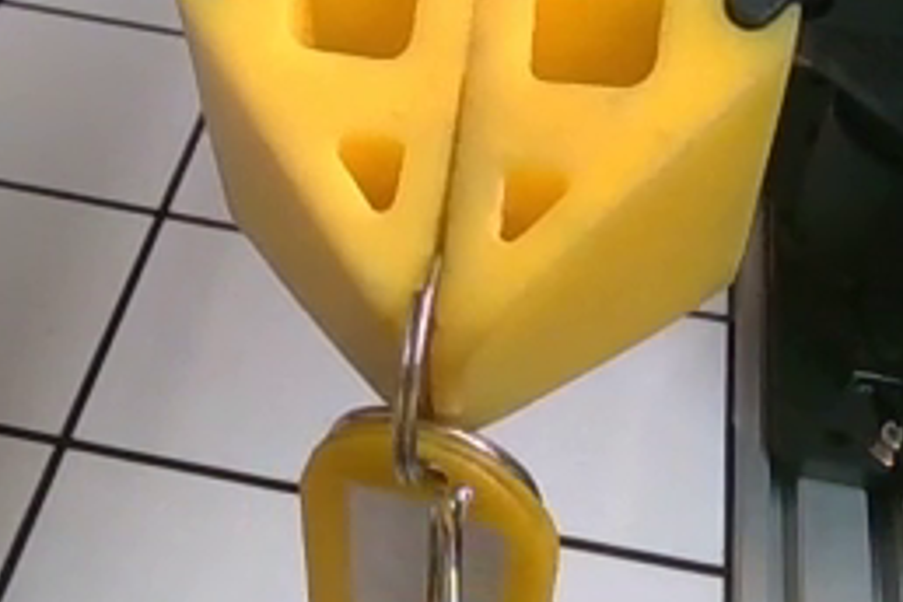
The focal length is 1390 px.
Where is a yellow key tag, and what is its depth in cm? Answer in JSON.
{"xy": [362, 516], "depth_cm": 10.9}
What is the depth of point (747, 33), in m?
0.10
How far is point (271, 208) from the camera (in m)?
0.11
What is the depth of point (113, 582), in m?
0.38
